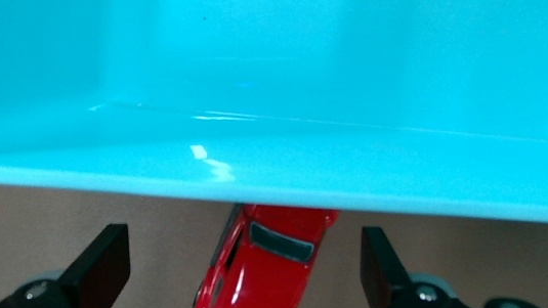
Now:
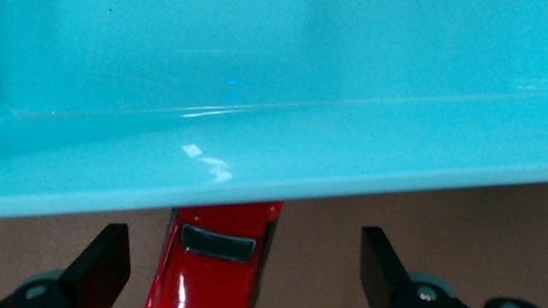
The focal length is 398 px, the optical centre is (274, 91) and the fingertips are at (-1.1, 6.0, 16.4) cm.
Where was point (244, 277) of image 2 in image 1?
[300, 277]
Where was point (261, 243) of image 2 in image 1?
[316, 248]
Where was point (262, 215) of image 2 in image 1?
[321, 222]
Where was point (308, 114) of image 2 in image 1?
[365, 135]
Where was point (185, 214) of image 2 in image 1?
[253, 212]
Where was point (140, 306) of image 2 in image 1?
[189, 292]
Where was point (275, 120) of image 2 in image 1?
[333, 137]
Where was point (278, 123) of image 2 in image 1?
[335, 140]
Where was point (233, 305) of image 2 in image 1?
[285, 302]
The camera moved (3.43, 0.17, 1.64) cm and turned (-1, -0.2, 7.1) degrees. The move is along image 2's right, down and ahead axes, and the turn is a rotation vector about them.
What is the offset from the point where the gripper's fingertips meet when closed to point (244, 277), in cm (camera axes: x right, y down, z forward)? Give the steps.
Match in image 1: (300, 277)
Lens distortion: small
Without the rotation = (300, 277) rotated by (1, 0.2, -7.1) degrees = (323, 264)
Disparity in x = 323 − 244 = 79 px
Pixels from centre = 323 − 274 = 49 px
Depth = (focal length × move right − pixels from centre × move ahead) / disparity = (398 × 3.43 − 49 × 1.64) / 79 = (1365.14 − 80.36) / 79 = 1284.78 / 79 = 16.3 cm
Right of the camera = (x − centre x) × depth / focal length = (244 − 274) × 16.3 / 398 = -1.2 cm
Down from the camera = (y − centre y) × depth / focal length = (277 − 91) × 16.3 / 398 = 7.6 cm
From the fingertips = (right, down, depth) − fingertips = (-1.2, 7.6, 16.3) − (-1.1, 6.0, 16.4) = (-0.1, 1.6, -0.1) cm
Between the fingers? maybe
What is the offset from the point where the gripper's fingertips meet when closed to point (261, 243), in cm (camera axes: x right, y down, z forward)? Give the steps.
Match in image 1: (316, 248)
Lens distortion: small
Without the rotation = (316, 248) rotated by (1, 0.2, -7.1) degrees = (336, 234)
Disparity in x = 336 − 261 = 75 px
Pixels from centre = 336 − 274 = 62 px
Depth = (focal length × move right − pixels from centre × move ahead) / disparity = (398 × 3.43 − 62 × 1.64) / 75 = (1365.14 − 101.68) / 75 = 1263.46 / 75 = 16.8 cm
Right of the camera = (x − centre x) × depth / focal length = (261 − 274) × 16.8 / 398 = -0.5 cm
Down from the camera = (y − centre y) × depth / focal length = (243 − 91) × 16.8 / 398 = 6.4 cm
From the fingertips = (right, down, depth) − fingertips = (-0.5, 6.4, 16.8) − (-1.1, 6.0, 16.4) = (0.6, 0.4, 0.4) cm
Between the fingers? yes
